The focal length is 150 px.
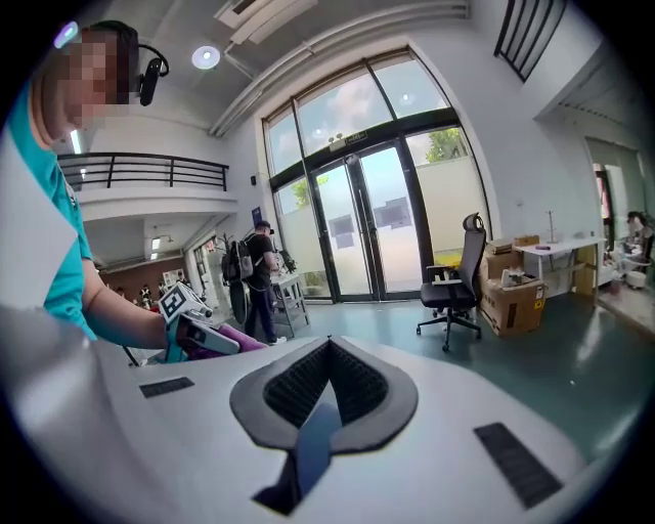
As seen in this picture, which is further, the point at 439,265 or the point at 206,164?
the point at 206,164

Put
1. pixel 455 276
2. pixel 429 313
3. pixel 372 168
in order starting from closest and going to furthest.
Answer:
pixel 455 276 < pixel 429 313 < pixel 372 168

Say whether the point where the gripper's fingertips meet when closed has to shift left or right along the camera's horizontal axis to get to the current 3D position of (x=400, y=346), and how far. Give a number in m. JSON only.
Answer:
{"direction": "right", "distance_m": 0.771}

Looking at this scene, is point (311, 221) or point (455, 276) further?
point (311, 221)

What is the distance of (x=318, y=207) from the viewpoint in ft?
9.159

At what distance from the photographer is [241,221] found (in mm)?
3453

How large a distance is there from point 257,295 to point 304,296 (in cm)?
162.0

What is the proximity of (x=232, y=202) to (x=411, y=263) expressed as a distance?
4157 mm

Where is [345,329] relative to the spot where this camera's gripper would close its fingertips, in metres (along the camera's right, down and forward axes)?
(0.269, 0.871, 1.882)

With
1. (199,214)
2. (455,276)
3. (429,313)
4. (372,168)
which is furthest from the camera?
(199,214)

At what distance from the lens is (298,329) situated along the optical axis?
2.260 m

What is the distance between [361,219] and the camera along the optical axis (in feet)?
8.107

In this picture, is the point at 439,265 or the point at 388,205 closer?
the point at 439,265

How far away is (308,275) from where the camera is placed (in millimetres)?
3212

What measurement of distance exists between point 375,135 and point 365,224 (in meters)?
1.490

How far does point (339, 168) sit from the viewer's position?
2.486 m

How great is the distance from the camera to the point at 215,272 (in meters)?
3.599

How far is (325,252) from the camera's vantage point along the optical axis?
2.859m

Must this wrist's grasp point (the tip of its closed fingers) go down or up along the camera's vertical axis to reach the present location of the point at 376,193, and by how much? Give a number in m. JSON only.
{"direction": "up", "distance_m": 1.126}

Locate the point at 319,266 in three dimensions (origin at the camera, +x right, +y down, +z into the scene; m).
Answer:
(-0.123, 0.114, 3.037)

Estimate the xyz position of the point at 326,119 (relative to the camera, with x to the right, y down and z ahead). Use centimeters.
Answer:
(1.9, -275.9, 239.6)

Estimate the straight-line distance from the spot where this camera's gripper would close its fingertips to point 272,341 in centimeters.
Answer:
216.1

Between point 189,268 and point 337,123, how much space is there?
7016 millimetres

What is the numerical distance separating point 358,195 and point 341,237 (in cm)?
77.7

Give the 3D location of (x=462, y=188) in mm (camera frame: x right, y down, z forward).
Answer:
(1938, -1028, 1670)

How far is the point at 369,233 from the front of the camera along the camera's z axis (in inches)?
96.54

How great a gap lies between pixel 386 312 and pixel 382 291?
45.8 centimetres
